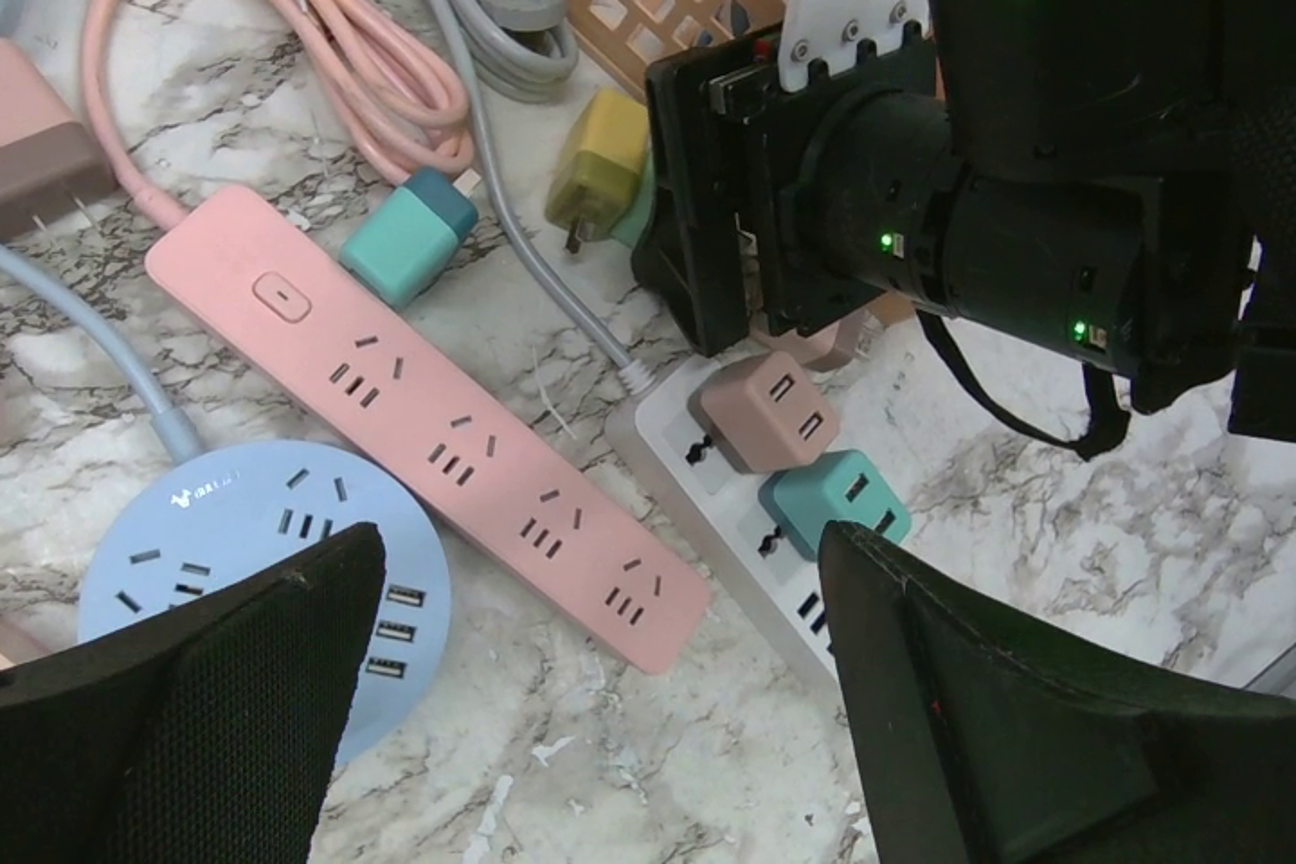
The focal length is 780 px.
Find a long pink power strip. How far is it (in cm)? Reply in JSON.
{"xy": [236, 261], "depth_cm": 25.3}
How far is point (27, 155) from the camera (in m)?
0.23
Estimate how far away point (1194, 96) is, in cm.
14.2
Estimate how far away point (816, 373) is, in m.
0.38
